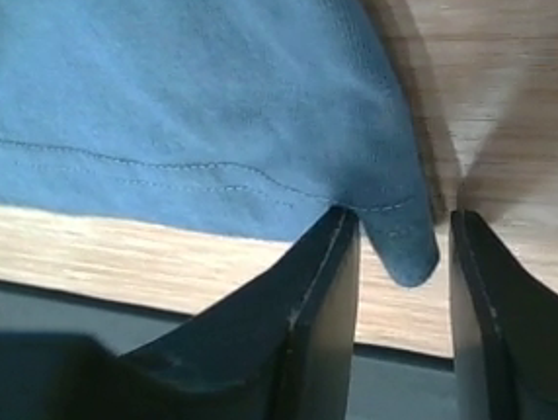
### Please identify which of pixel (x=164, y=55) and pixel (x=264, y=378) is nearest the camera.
pixel (x=264, y=378)

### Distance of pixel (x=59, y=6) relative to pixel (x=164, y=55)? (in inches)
0.8 inches

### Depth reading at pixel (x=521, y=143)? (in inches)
5.0 inches

